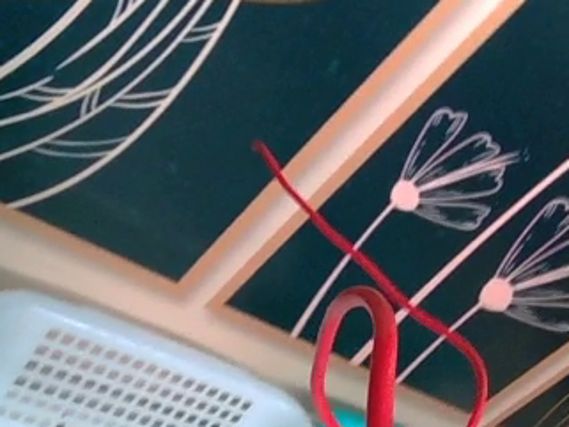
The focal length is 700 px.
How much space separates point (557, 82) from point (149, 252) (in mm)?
314

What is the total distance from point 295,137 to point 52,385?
0.772 feet

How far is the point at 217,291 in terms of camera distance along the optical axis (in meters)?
0.558

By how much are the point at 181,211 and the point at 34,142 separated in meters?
0.106

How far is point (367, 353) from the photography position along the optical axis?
62.7 centimetres

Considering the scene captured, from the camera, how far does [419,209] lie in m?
0.526

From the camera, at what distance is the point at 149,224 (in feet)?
1.674

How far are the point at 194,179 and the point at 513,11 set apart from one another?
23.7 cm

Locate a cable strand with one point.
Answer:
[381,387]

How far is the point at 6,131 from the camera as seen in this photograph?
1.491 feet

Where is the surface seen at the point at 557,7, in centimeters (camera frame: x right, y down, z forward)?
(17.3, -13.1, 43.2)

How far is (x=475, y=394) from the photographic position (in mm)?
684

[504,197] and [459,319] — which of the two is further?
[459,319]

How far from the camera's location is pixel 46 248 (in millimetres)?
512

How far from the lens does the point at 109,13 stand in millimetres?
412

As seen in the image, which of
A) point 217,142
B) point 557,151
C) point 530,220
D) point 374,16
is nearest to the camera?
point 374,16

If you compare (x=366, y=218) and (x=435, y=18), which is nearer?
(x=435, y=18)

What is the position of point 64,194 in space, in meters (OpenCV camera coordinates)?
(-0.147, -0.013, 0.488)
